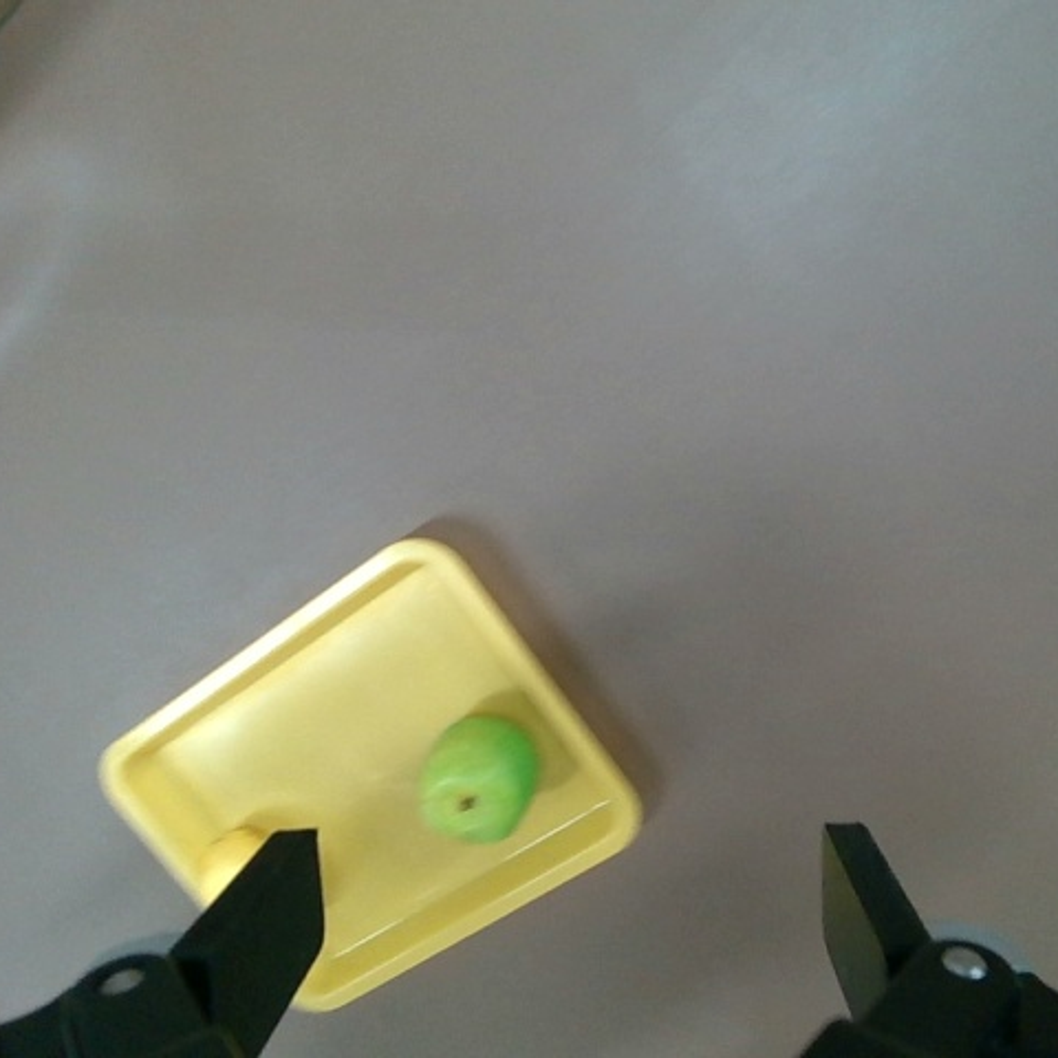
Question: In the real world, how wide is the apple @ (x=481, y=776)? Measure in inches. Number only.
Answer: 2.8

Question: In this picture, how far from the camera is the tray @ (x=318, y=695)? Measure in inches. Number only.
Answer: 24.2

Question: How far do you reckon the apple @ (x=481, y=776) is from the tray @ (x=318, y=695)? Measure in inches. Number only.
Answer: 6.0

